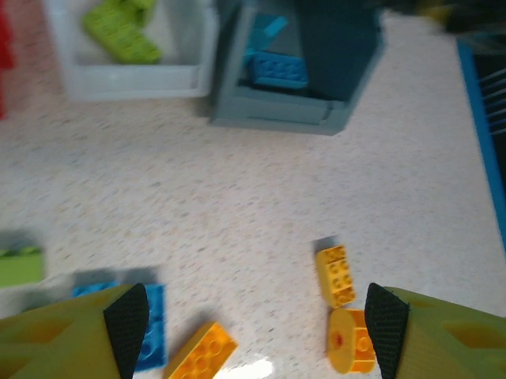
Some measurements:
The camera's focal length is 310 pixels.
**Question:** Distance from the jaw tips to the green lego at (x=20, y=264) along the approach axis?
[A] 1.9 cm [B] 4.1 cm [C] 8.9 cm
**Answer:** [C] 8.9 cm

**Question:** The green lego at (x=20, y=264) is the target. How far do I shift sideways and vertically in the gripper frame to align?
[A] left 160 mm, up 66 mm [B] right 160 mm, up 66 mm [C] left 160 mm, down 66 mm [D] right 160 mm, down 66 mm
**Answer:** [C] left 160 mm, down 66 mm

